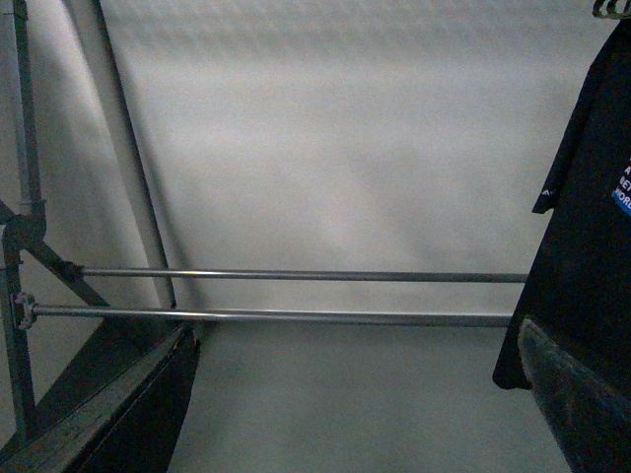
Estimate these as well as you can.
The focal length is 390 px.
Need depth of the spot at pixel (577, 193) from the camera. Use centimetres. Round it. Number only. 66
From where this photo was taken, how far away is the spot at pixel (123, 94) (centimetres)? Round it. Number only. 117
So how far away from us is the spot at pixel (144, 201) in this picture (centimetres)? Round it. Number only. 134
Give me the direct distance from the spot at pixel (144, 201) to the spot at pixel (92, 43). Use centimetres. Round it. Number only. 50
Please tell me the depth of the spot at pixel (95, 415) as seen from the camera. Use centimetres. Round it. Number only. 7
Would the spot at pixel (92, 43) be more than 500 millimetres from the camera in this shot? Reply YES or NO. YES.
